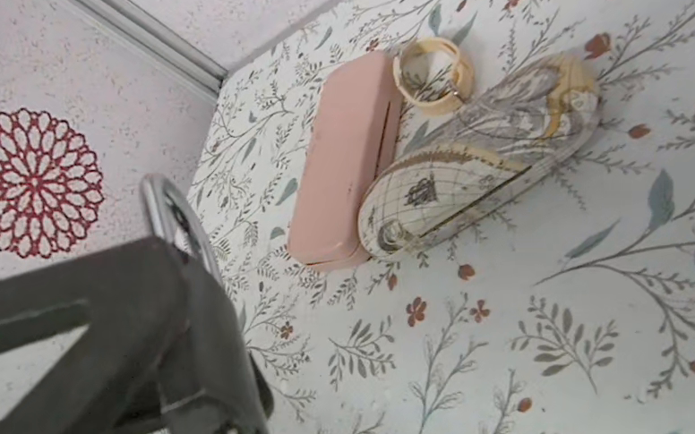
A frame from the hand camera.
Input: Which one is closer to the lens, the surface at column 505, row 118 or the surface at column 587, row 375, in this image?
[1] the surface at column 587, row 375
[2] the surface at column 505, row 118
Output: [1]
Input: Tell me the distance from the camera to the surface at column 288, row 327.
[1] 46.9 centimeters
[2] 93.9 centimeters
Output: [1]
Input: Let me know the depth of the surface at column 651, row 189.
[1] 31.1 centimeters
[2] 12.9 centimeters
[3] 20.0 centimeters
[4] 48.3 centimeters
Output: [1]
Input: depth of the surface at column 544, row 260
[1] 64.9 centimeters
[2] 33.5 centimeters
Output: [2]
